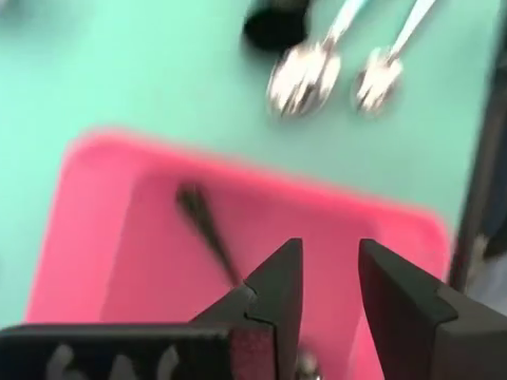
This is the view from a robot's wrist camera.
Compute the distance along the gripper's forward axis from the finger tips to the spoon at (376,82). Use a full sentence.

The forward offset of the spoon at (376,82) from the gripper's fingertips along the gripper's pointing direction is 149 mm.

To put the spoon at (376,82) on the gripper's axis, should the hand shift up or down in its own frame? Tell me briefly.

Move up.

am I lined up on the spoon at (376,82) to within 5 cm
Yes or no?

No

